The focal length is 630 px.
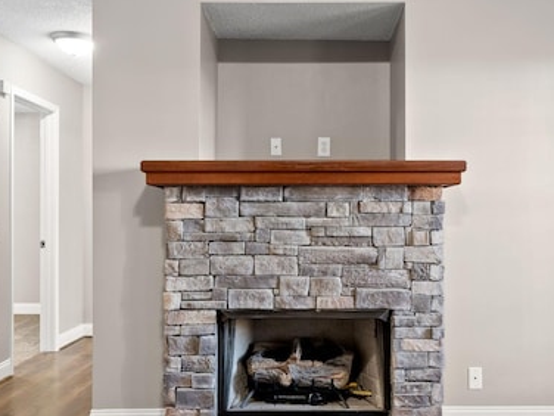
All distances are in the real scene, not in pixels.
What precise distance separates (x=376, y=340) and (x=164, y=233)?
117 cm

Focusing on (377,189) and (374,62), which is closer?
(377,189)

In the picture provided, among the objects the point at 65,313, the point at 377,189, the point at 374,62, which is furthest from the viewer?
the point at 65,313

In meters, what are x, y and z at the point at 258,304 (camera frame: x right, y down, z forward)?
(-0.08, 0.46, 2.96)

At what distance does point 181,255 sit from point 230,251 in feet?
0.75

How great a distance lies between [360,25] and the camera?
11.2 feet

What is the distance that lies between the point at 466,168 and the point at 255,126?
1.27 metres

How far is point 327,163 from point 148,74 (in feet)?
3.42

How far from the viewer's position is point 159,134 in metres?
3.18

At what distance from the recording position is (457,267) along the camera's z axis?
3101 mm

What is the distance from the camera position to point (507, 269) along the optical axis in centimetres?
309

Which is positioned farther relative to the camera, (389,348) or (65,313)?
(65,313)

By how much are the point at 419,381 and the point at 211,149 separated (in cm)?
162

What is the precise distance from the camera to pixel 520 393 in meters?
3.07

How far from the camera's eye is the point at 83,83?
18.8 ft

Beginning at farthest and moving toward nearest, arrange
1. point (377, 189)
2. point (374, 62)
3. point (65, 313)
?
point (65, 313) → point (374, 62) → point (377, 189)

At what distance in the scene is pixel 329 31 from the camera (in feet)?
11.5

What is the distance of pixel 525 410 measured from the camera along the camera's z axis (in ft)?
10.0

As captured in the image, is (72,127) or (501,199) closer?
(501,199)

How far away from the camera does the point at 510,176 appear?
10.2ft

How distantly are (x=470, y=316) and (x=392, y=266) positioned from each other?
0.53m

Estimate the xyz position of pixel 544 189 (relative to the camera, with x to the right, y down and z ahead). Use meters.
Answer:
(1.34, -0.09, 3.09)

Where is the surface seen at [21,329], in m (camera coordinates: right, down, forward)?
(-2.54, 1.21, 6.39)
